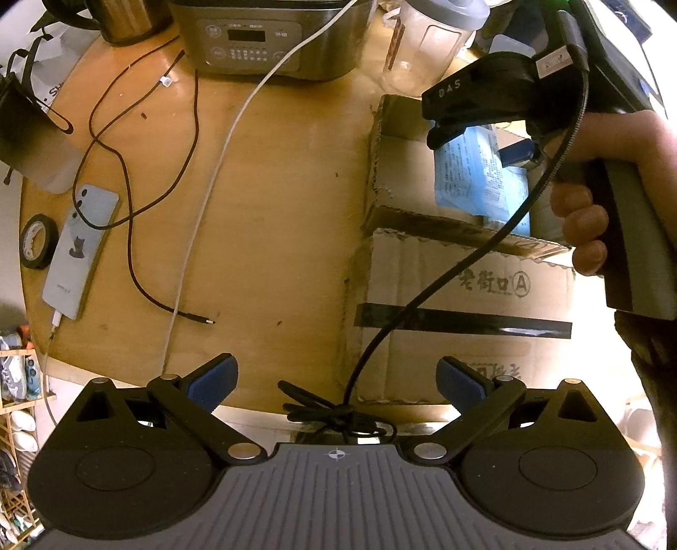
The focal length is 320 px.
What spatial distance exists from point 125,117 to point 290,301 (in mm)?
342

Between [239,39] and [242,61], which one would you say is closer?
[239,39]

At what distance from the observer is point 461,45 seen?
0.247 meters

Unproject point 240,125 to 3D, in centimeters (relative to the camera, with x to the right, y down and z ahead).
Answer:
(-11.2, -19.2, 32.6)

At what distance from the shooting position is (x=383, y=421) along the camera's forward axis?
0.279 meters

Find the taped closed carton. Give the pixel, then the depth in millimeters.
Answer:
(461, 313), 241 millimeters

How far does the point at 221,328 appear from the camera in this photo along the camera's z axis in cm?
30.1

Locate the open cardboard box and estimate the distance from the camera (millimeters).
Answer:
[398,169], 336 millimeters

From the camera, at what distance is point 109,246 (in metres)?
0.294

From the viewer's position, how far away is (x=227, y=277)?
0.307 meters

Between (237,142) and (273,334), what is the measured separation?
22.0 centimetres

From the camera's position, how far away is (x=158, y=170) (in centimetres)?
30.9

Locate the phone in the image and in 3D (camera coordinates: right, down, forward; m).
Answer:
[78,250], at (-0.302, -0.044, 0.279)

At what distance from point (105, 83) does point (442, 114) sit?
0.494m

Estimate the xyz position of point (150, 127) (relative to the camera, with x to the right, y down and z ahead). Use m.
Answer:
(-0.235, -0.205, 0.313)

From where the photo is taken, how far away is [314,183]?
328 mm

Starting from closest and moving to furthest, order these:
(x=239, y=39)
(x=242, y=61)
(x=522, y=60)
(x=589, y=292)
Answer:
1. (x=522, y=60)
2. (x=239, y=39)
3. (x=242, y=61)
4. (x=589, y=292)

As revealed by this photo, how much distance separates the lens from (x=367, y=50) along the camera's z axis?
0.362 m

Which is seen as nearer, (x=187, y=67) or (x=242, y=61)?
(x=242, y=61)

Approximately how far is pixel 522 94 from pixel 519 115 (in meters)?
0.027

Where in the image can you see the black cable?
(131, 214)
